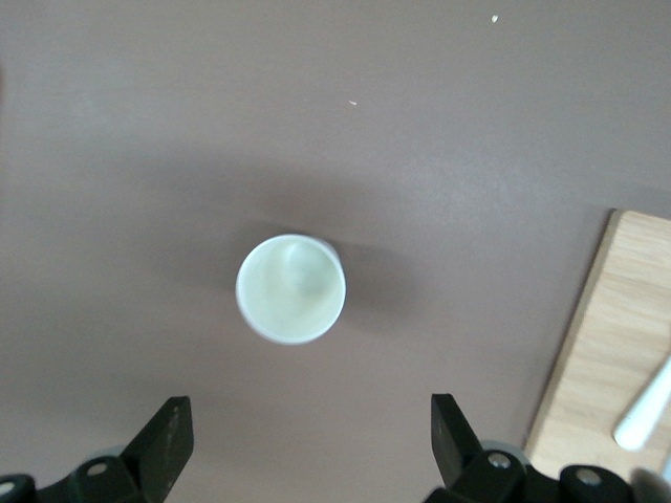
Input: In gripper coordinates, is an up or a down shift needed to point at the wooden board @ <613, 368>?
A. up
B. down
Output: B
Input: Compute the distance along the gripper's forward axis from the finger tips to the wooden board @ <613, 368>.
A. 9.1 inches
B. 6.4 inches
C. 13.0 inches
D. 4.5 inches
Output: B
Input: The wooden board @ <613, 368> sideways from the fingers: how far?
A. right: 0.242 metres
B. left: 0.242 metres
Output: A
